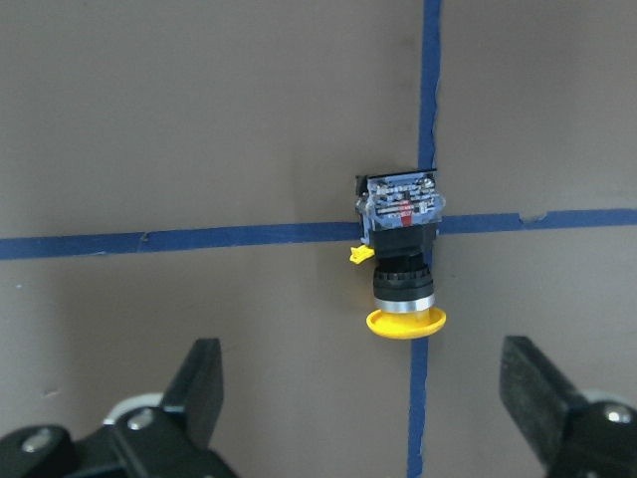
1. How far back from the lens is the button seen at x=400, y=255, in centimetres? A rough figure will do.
21 centimetres
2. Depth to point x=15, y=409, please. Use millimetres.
226 millimetres
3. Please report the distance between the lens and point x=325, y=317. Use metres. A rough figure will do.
0.24 metres
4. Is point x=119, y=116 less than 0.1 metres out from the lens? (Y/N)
N
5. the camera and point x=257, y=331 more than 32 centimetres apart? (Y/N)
N
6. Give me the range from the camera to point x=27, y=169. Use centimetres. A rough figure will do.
21 centimetres
